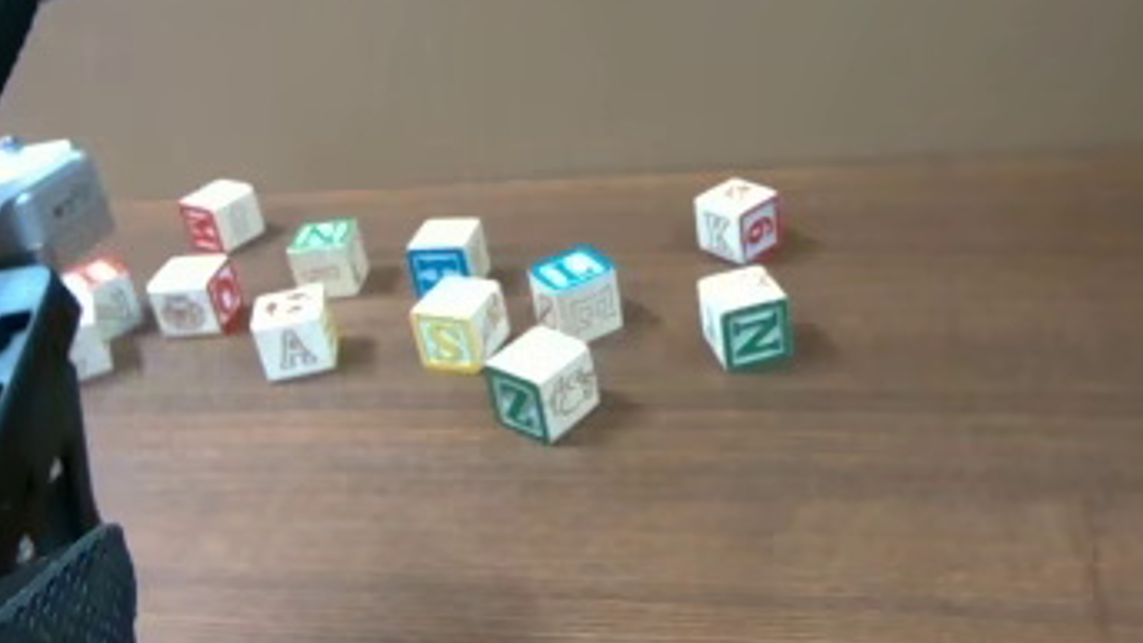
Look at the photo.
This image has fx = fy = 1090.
How far back from the lens is the pale wooden cube at column 461, row 321? Roughly is fine. 18 inches or so.
Quick one: is the pale wooden cube at column 461, row 321 under 4 inches wide? yes
Range to the green-faced cube at column 574, row 281? Roughly is fine. 19 inches from the camera.
Not the pixel distance, the real one: how far is the green-faced cube at column 574, row 281 from the pale wooden cube at column 461, row 321? Roughly is fine. Approximately 2 inches.
